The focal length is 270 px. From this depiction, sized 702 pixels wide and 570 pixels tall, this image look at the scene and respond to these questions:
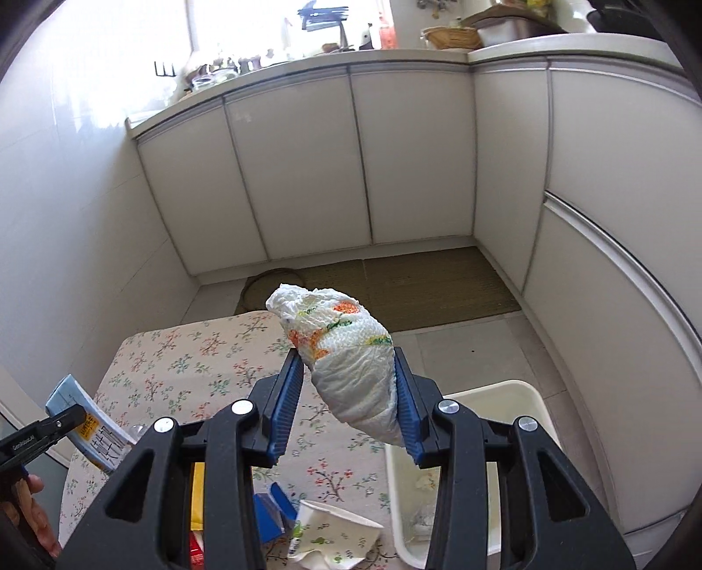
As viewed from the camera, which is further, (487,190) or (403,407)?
(487,190)

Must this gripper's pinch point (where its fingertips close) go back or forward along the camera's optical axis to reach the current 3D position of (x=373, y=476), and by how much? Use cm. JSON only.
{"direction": "forward", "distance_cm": 13.1}

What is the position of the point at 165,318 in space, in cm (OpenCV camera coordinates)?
(-69.9, 11.0, 87.7)

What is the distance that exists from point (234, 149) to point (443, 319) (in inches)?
34.55

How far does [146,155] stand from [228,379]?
92.7 centimetres

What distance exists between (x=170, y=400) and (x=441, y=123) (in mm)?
1024

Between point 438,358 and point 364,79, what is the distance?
33.63 inches

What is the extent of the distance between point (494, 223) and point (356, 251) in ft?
1.761

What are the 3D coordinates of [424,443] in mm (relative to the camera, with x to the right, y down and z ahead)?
(22, 42, 64)

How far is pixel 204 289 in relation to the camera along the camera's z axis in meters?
1.133

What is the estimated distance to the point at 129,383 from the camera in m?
0.399

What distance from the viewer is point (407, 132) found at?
75.1cm

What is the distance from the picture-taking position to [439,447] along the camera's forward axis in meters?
0.062

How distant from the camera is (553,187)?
0.446 meters

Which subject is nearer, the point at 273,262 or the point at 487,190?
the point at 487,190

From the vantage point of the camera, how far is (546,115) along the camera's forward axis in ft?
1.241

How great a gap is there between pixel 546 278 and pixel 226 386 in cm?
73.4

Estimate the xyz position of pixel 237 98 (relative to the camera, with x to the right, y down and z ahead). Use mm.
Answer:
(-346, -614, 655)

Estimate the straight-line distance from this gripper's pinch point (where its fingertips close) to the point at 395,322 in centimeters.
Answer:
70.5

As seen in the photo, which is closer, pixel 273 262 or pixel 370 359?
pixel 370 359

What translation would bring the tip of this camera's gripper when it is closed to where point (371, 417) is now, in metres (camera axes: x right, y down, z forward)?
(0.009, 0.012, -0.034)

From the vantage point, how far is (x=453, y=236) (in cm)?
100.4

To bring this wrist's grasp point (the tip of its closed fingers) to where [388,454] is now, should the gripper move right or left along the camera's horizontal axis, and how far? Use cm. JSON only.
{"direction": "right", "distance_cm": 5.0}

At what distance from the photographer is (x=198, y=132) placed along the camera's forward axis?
0.709 metres

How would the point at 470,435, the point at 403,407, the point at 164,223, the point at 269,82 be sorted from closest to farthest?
the point at 470,435 → the point at 403,407 → the point at 269,82 → the point at 164,223

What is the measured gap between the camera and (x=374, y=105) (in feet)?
2.294

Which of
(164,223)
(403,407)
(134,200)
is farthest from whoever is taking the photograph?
(164,223)
